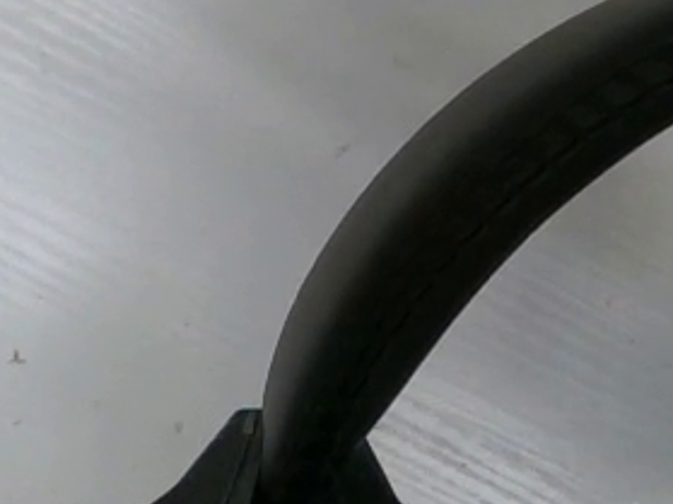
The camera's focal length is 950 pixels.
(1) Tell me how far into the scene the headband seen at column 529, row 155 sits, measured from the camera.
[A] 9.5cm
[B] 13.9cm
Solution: A
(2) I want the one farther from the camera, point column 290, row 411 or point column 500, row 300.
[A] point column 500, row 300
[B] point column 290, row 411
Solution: A
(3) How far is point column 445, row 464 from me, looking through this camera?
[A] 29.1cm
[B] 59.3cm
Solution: A
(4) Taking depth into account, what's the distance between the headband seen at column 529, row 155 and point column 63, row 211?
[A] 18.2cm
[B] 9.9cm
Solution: A
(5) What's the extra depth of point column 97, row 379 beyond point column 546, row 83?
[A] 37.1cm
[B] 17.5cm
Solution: B
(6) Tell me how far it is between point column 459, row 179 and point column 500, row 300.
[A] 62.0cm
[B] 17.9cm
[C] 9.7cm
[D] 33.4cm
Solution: B
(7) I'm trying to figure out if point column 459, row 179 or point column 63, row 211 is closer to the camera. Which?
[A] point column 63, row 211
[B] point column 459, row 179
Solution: B
